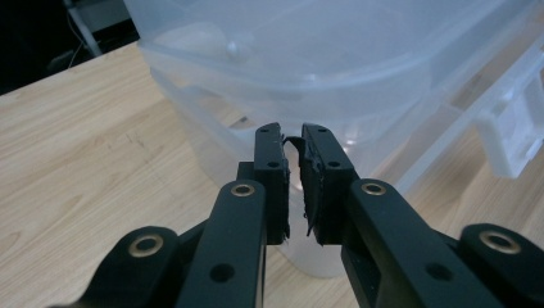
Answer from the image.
Prompt: Where along the depth axis is the point at (338, 205), counting from the camera in centimetres? Digits only.
Response: 8.6

Prompt: Work out how much farther the point at (7, 168) lies from the camera than the point at (13, 261) does. Answer in centimetres. Digits only.
Response: 6.5

Prompt: Please tell me the depth of the point at (427, 294) as seen from the camera. Answer in centimetres. Digits only.
Response: 4.6

